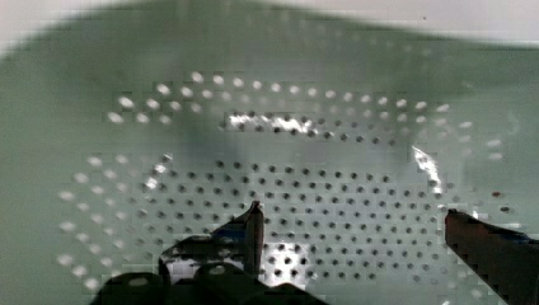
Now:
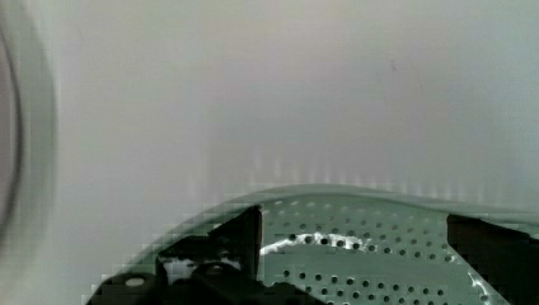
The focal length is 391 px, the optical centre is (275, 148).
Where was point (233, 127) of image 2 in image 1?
out of view
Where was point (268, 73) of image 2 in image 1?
out of view
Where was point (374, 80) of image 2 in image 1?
out of view
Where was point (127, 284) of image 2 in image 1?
on the gripper
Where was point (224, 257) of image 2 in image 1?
on the gripper
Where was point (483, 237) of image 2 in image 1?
on the gripper
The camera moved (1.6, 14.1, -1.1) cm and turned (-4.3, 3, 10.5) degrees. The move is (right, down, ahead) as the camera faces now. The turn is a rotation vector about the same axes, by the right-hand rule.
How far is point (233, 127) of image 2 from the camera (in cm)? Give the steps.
Same point in image 1: out of view, so can't triangulate
Depth by eye ≈ 18.7 cm
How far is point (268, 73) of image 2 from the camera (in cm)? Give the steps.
Same point in image 1: out of view, so can't triangulate
Depth by eye ≈ 18.6 cm
